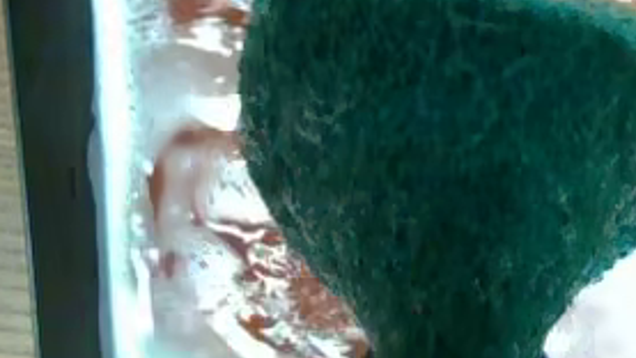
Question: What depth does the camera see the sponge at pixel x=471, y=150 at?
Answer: Somewhere near 7.0 cm.

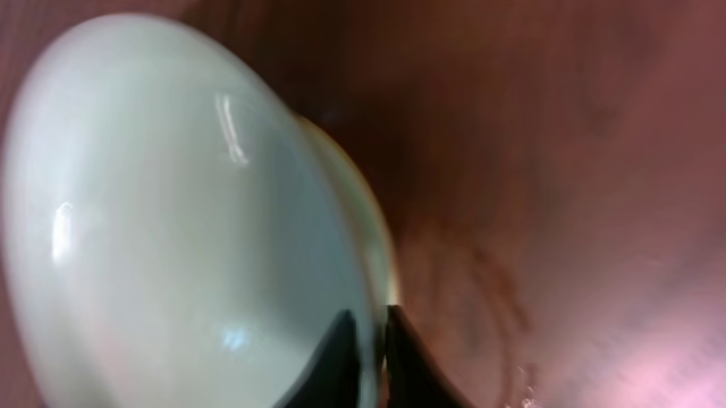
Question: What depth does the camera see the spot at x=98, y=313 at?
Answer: Somewhere near 14.5 cm.

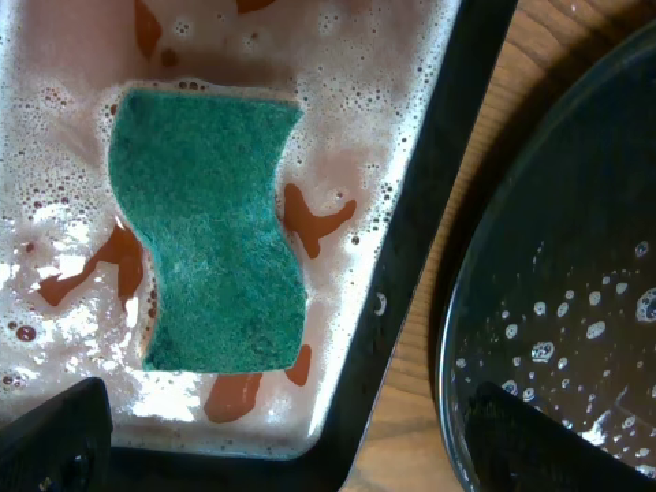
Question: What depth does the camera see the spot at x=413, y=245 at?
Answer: Somewhere near 20.4 cm.

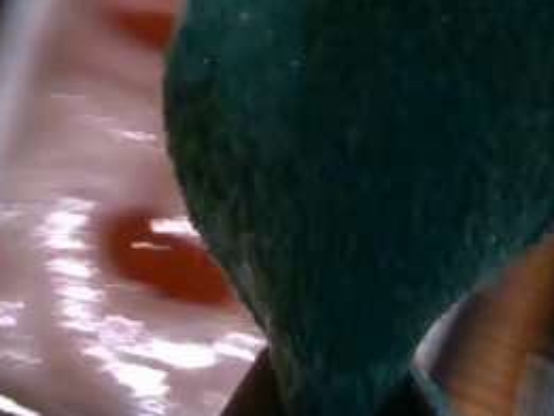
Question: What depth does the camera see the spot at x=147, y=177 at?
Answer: Somewhere near 24.3 cm.

